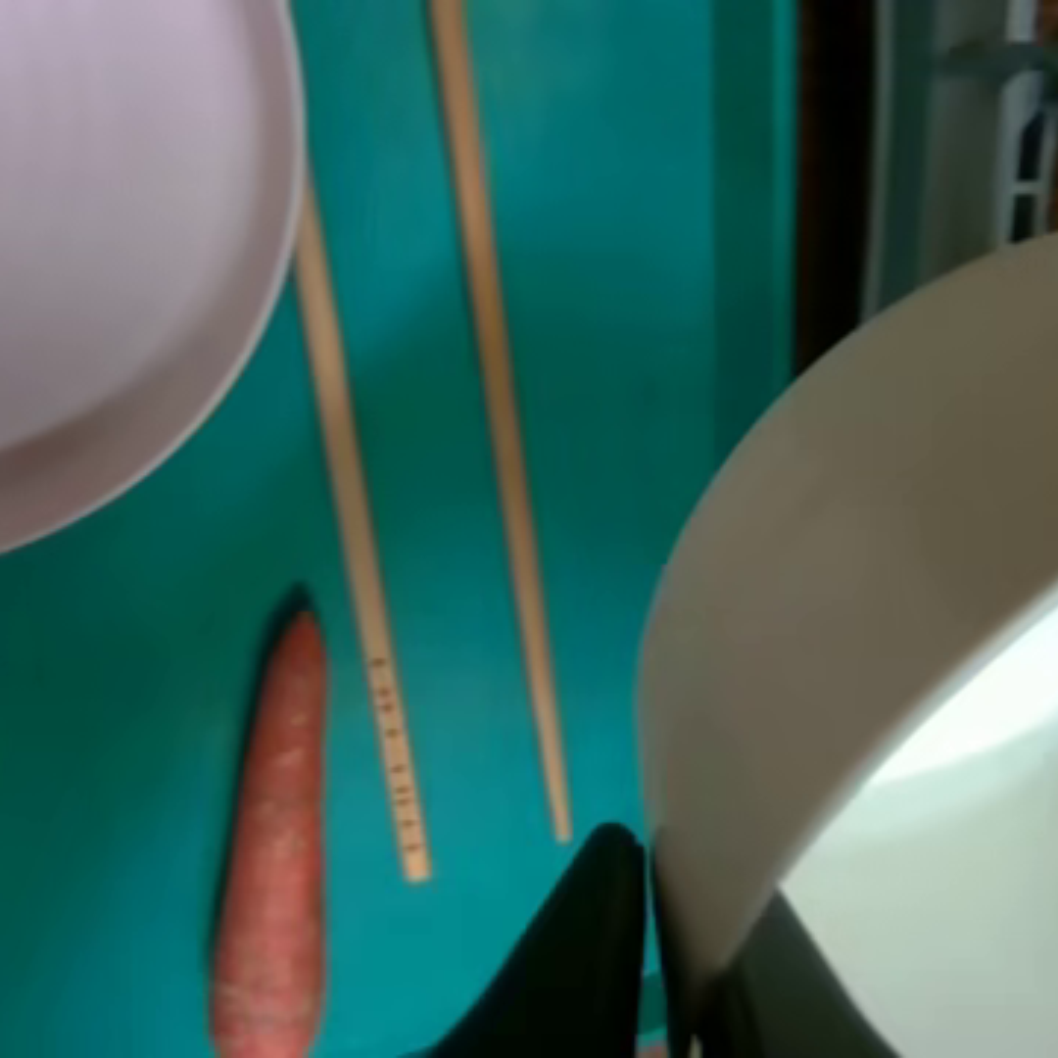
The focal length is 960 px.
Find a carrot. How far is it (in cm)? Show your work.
Pixel: (271, 944)
Edges: (232, 830), (320, 837)
Span in the image = sqrt((320 - 232)^2 + (837 - 830)^2) = 88 px
Actual span: about 2.1 cm
Depth = focal length * actual span / span in the image = 960 * 2.1 / 88 = 22.9 cm
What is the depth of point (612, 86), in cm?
22.5
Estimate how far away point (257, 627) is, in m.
0.237
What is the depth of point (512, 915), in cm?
29.4
